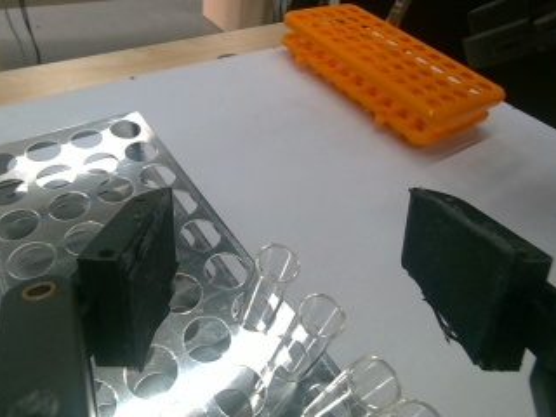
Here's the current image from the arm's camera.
<question>What is the distance between the camera and the rack at (58, 200), in centimetres? Tell me briefly.</question>
<answer>Approximately 17.9 cm.</answer>
<question>Which is farther from the spot the photo was taken from, the spot at pixel (202, 146) or the spot at pixel (51, 369)? Tell me briefly.</question>
<answer>Farther: the spot at pixel (202, 146)</answer>
<question>Next: the spot at pixel (155, 287) or the spot at pixel (106, 198), which is closer to the camera? Answer in a sentence.</question>
<answer>The spot at pixel (155, 287) is closer to the camera.</answer>
<question>Between the spot at pixel (384, 334) and the spot at pixel (443, 223), which is further from where the shot was taken? Answer in a sentence.</question>
<answer>The spot at pixel (384, 334) is further.</answer>
